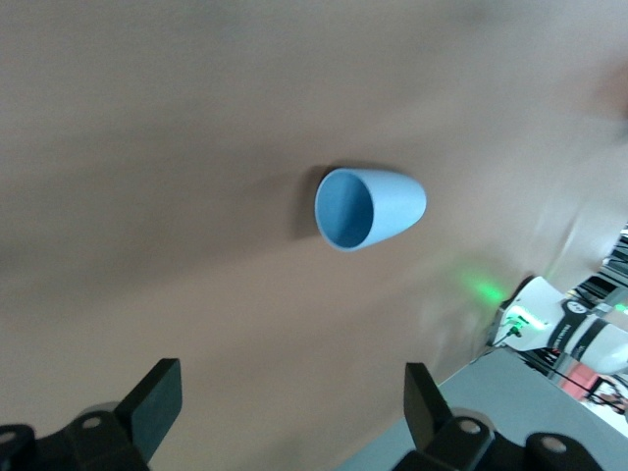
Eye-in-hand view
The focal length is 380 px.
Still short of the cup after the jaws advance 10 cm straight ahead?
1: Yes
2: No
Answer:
1
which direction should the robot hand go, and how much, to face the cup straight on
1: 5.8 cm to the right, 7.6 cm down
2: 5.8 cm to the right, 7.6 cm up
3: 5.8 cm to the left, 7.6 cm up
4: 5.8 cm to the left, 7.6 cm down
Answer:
2
